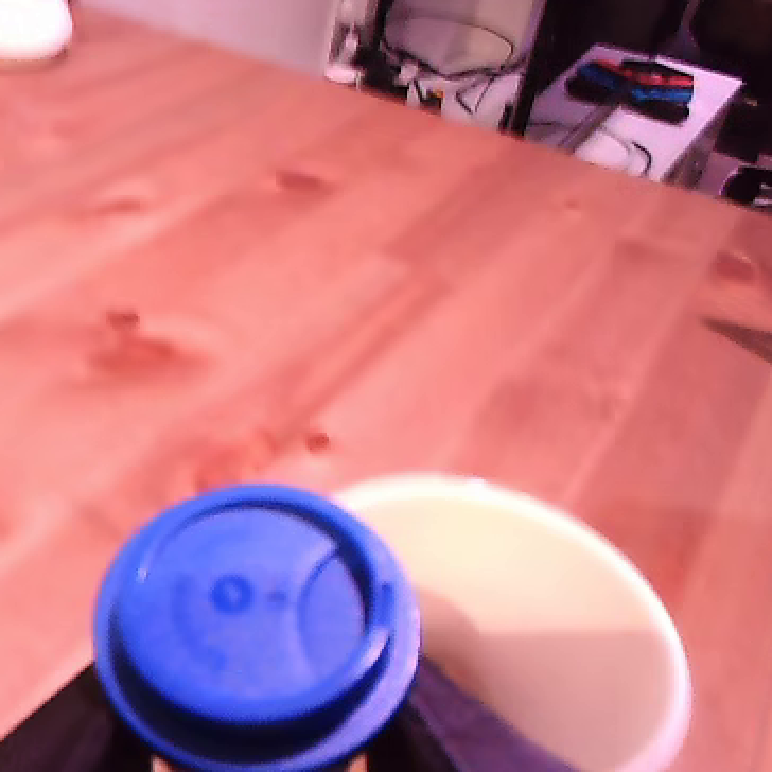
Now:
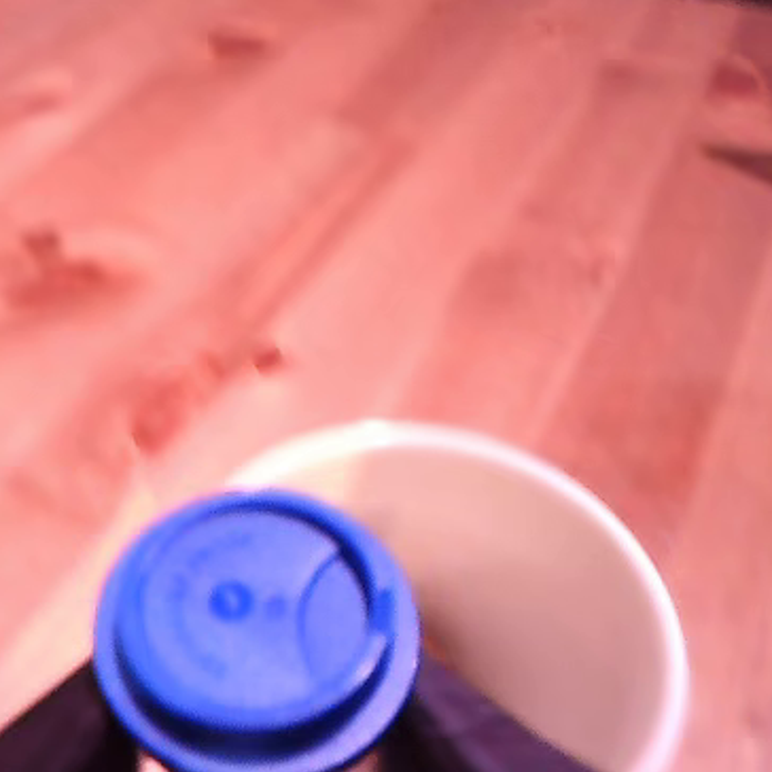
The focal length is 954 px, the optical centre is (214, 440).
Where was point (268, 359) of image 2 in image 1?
[317, 441]
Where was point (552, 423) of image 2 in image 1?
hidden
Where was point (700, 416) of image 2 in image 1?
[692, 537]
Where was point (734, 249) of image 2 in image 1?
[727, 405]
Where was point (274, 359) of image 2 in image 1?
[322, 442]
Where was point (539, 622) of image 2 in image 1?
[560, 661]
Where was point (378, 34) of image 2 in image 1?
[424, 189]
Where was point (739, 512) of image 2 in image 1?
[722, 620]
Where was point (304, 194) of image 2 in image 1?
[354, 310]
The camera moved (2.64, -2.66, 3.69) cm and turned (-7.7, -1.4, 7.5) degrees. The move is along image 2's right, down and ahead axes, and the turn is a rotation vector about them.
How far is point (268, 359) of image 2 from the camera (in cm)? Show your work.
Same point in image 1: (317, 441)
Lens distortion: small
With the camera's turn undone = (317, 441) rotated by (7.7, 1.4, -7.5) degrees = (333, 297)
Shift in x = 333 - 268 = 65 px
Pixels from centre = 333 - 214 = 119 px
Depth = (focal length * move right - pixels from centre * move ahead) / shift = (954 * 2.64 - 119 * 3.69) / 65 = (2518.56 - 439.11) / 65 = 2079.45 / 65 = 32.0 cm
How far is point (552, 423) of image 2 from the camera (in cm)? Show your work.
Same point in image 1: hidden, so can't triangulate
Depth by eye: about 29.9 cm
